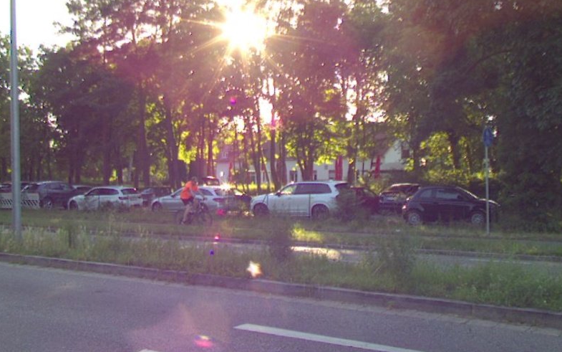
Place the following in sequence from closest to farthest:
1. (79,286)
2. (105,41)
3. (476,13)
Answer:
(79,286)
(476,13)
(105,41)

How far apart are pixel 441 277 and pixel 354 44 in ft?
127

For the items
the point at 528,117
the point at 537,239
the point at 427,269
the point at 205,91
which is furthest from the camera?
the point at 205,91

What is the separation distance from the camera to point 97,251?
40.6 feet

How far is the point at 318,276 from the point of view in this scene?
9138mm

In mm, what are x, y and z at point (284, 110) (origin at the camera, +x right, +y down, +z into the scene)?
(133, -4064, 46193)

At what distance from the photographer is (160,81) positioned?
5824cm

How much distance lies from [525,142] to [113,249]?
56.2 feet

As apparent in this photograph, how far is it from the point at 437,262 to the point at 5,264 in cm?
755

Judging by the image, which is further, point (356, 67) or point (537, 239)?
point (356, 67)

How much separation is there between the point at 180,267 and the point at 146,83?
48.4 metres

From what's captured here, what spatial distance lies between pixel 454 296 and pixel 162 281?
4195mm

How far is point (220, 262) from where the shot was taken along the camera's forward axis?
1013cm

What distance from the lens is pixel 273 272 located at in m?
9.60

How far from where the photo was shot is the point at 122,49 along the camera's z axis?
162ft

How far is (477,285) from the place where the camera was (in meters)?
8.48

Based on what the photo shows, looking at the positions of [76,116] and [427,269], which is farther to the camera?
[76,116]

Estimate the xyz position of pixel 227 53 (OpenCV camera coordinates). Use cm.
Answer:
(-343, -747, 4477)

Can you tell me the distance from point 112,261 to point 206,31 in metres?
41.7

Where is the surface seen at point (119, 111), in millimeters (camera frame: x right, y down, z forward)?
(-11326, -4347, 48899)

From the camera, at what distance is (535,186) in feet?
83.3

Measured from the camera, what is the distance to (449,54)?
2700 centimetres

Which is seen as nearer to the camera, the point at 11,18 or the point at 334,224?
the point at 11,18
